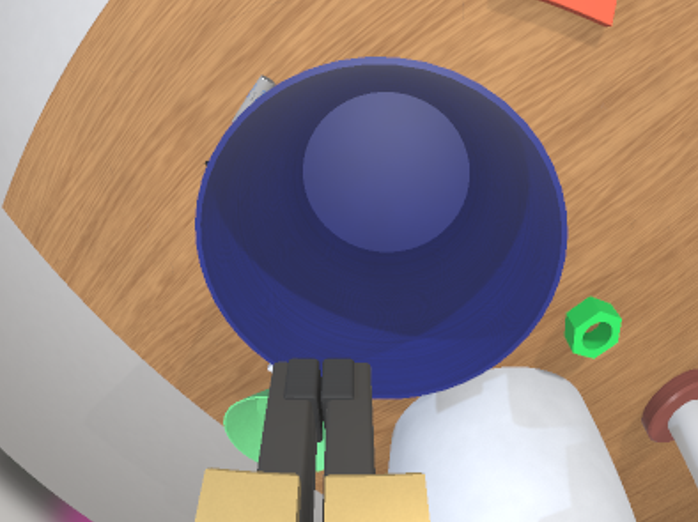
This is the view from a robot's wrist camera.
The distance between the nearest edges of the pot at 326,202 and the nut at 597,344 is 4.2 in.
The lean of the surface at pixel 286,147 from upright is 11°.
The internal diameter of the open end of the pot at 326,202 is 5.0 in.
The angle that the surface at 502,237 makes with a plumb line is 7°.
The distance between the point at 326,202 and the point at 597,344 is 8.7 in.
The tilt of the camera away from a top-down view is 28°.
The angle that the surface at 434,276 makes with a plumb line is 10°.
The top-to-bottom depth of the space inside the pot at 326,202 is 4.4 in.
